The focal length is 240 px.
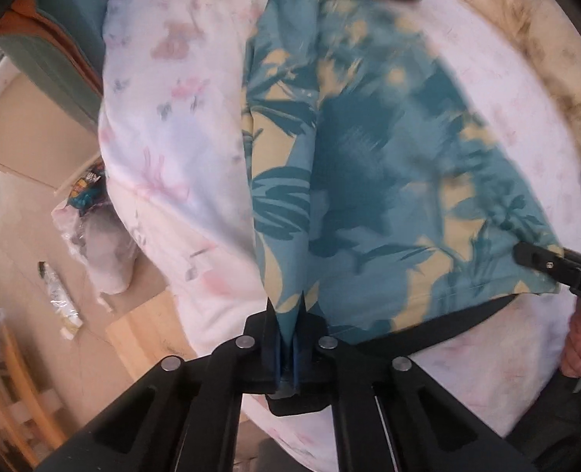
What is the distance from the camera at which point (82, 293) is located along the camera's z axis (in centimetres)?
54.3

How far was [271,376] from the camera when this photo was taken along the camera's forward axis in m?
0.07

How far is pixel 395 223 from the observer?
142mm

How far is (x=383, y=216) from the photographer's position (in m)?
0.14

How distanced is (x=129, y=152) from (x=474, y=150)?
30.0cm

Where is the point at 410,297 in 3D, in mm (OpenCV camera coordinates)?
(78, 39, 138)

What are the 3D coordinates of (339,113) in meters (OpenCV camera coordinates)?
(0.033, -0.082, 0.143)

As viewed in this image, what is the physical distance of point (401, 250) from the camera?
0.14 metres

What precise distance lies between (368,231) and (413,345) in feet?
0.27

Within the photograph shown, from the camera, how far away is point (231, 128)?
13.5 centimetres

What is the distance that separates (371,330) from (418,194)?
0.315 feet

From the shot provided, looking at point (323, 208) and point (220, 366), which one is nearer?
point (220, 366)

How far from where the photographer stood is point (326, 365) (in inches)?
2.77

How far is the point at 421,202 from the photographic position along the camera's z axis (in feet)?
0.48

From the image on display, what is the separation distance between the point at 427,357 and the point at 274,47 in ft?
0.80

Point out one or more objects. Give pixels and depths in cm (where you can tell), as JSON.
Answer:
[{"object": "plastic bag", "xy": [97, 227], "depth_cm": 43.7}, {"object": "wooden board", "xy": [148, 335], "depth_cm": 44.7}, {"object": "tan floor", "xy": [20, 227]}, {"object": "beige blanket", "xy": [546, 64]}, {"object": "white floral bedsheet", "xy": [175, 150]}, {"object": "wrapper", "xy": [58, 292]}]

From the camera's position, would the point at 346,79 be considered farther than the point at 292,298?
Yes

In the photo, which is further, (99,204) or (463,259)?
(99,204)
